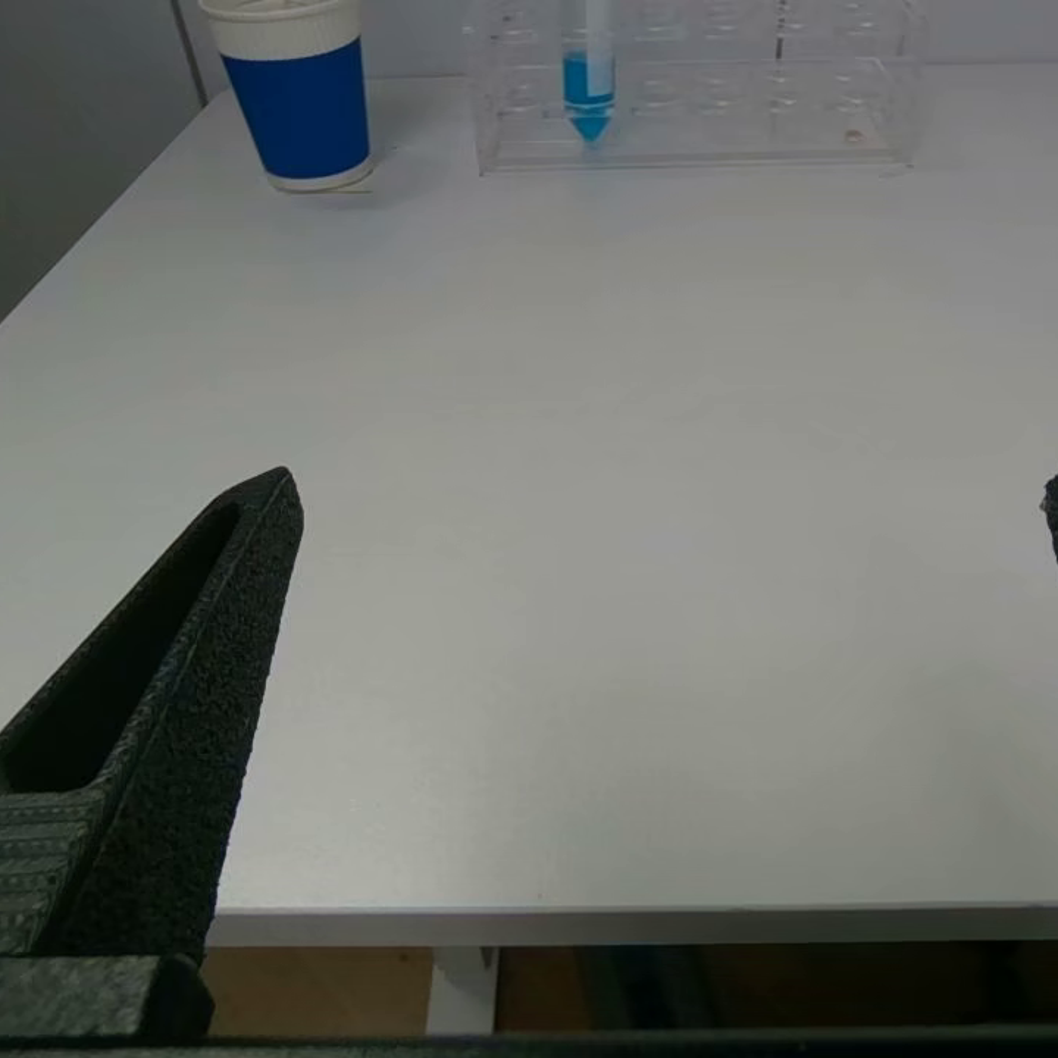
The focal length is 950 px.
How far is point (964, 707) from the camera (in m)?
0.251
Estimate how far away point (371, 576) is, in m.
0.294
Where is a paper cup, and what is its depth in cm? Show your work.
Location: (290, 122)
Edges: (239, 97), (363, 87)
Apparent size = √((363 - 239)² + (97 - 87)²) = 124 px
True size ≈ 6.3 cm
Depth = focal length × true size / apparent size = 950 × 6.3 / 124 = 48.3 cm
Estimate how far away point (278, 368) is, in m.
0.384
